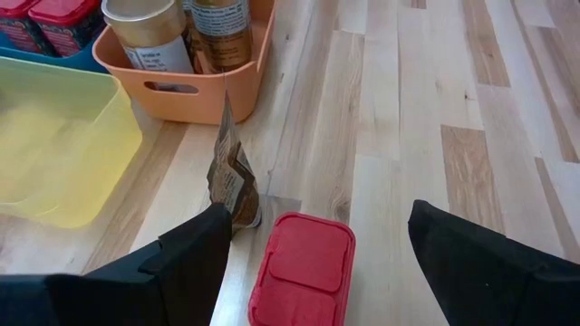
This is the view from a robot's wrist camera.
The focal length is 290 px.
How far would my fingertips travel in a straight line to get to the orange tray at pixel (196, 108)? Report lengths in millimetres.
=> 214 mm from the fingertips.
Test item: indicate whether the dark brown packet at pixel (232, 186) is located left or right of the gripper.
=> left
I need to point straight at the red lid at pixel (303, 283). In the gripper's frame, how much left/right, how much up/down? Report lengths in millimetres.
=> Aligning the claw with the red lid at pixel (303, 283) in the gripper's own frame takes 5 mm to the left and 54 mm down.
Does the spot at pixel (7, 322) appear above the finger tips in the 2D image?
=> No.
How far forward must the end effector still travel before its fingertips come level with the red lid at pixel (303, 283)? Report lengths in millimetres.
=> 25 mm more.
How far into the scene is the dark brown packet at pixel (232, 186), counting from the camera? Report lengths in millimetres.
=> Around 209 mm.
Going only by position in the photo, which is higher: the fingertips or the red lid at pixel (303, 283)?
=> In the photo, the fingertips appear higher than the red lid at pixel (303, 283).
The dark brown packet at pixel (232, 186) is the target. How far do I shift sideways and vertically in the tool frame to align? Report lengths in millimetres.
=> Go 53 mm to the left and 29 mm down.
